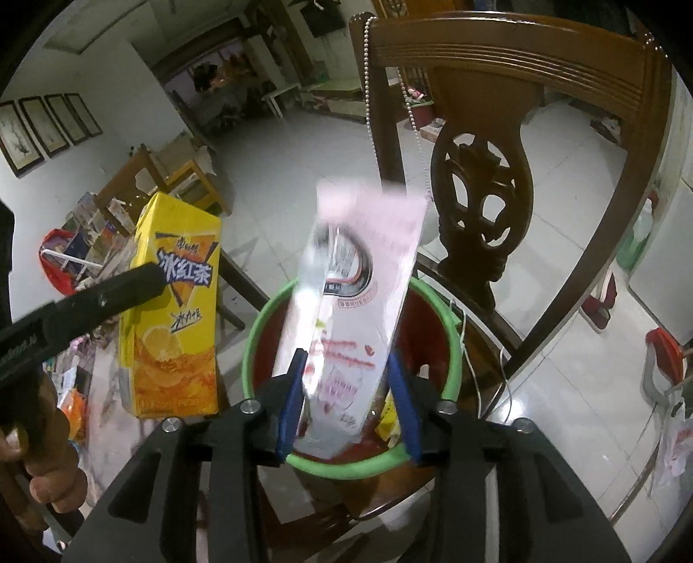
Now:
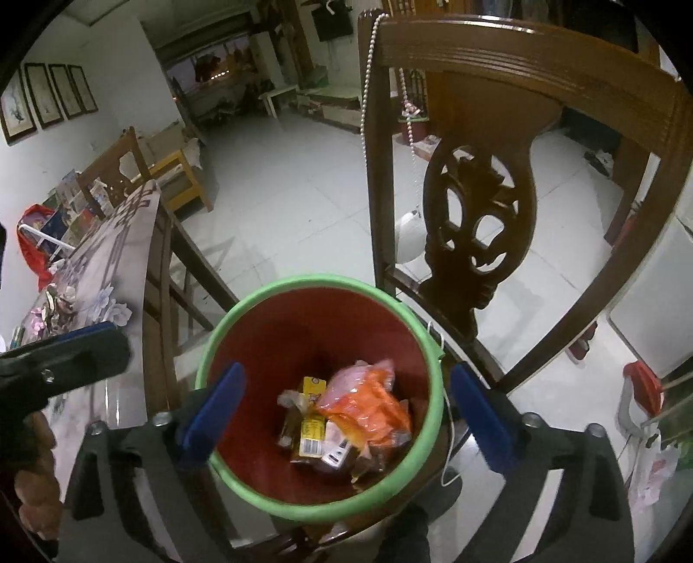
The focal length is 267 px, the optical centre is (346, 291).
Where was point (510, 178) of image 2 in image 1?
[505, 159]
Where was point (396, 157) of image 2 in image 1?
[403, 145]
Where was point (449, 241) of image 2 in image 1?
[460, 222]
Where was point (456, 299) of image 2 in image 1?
[472, 275]
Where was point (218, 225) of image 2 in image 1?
[239, 228]
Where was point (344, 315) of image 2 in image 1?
hidden
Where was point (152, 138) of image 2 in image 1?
[161, 151]
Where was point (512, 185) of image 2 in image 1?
[508, 165]
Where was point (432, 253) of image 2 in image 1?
[446, 234]
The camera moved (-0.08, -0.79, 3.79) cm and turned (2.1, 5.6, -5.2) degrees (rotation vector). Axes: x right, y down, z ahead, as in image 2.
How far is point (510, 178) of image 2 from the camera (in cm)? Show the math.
Match in image 1: (505, 159)
Lens distortion: too large to triangulate
Depth ≈ 22.4 cm
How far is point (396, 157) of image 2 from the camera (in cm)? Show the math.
Match in image 1: (403, 145)
Lens distortion: too large to triangulate
Depth ≈ 180.6 cm
